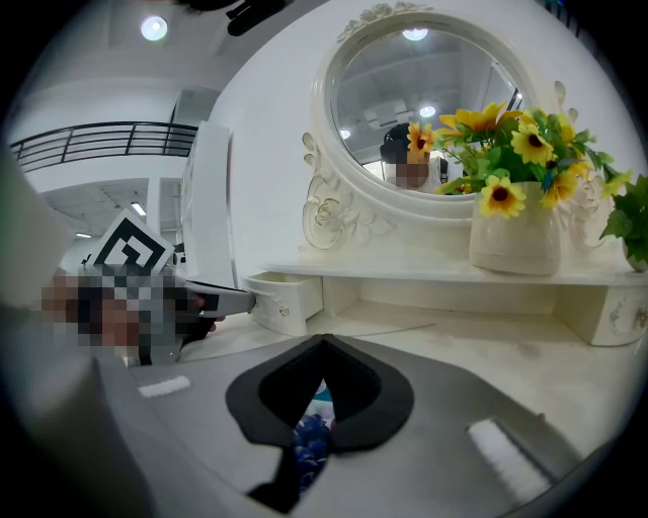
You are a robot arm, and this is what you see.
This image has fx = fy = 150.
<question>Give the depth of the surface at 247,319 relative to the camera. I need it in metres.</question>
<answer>0.245 metres</answer>
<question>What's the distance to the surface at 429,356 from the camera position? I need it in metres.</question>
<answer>0.127 metres</answer>
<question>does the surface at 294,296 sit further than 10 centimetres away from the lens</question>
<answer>Yes</answer>
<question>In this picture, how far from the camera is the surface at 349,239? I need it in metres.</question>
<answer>0.313 metres</answer>
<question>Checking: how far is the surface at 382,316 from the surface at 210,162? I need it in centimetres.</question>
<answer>138.7 centimetres</answer>
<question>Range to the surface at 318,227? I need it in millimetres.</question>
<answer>350 millimetres</answer>
